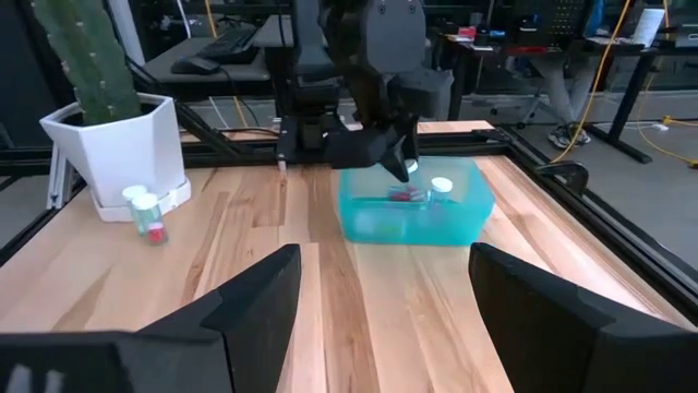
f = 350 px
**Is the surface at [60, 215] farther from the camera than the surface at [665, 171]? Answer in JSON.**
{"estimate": false}

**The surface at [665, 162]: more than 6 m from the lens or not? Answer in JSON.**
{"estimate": false}

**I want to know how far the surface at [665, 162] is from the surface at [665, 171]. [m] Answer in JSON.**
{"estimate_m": 0.19}

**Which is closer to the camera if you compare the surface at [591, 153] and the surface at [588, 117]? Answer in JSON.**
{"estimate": "surface at [591, 153]"}

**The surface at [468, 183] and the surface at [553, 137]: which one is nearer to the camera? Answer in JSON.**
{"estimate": "surface at [468, 183]"}

